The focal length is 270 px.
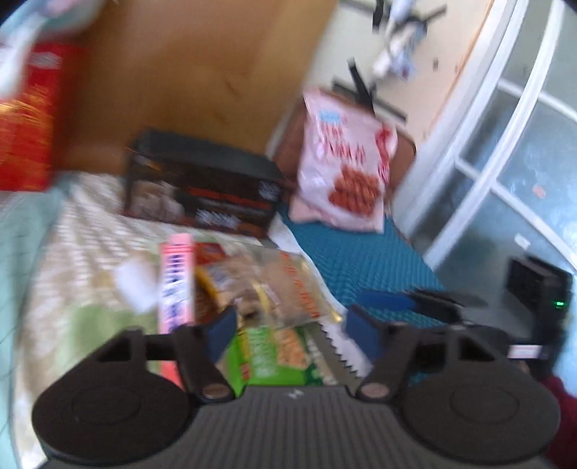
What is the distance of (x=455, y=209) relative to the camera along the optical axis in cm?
62.4

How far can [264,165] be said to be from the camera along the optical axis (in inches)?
16.21

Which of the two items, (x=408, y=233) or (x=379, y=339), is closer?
(x=379, y=339)

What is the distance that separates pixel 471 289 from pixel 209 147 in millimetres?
653

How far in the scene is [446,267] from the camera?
608mm

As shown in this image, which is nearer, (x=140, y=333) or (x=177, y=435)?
(x=177, y=435)

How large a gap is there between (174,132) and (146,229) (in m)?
0.179

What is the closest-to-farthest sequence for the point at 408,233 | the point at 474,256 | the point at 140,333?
the point at 140,333
the point at 474,256
the point at 408,233

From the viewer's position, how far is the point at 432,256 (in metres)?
0.624

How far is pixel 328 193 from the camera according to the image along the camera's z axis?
44.3 cm

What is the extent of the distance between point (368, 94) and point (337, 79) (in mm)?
84

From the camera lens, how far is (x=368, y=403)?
0.054 metres

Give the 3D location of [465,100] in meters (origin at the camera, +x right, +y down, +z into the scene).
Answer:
(0.460, -0.399, 0.537)

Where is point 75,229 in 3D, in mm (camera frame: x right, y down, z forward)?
(-231, -20, 212)

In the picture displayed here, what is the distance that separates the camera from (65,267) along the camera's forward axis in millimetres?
176

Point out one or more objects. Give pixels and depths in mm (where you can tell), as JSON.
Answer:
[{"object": "pale cream floor", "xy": [443, 83], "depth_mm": 528}, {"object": "white-framed frosted glass door", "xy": [523, 151]}]

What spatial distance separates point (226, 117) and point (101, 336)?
1.175ft

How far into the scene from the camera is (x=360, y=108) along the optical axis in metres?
0.476
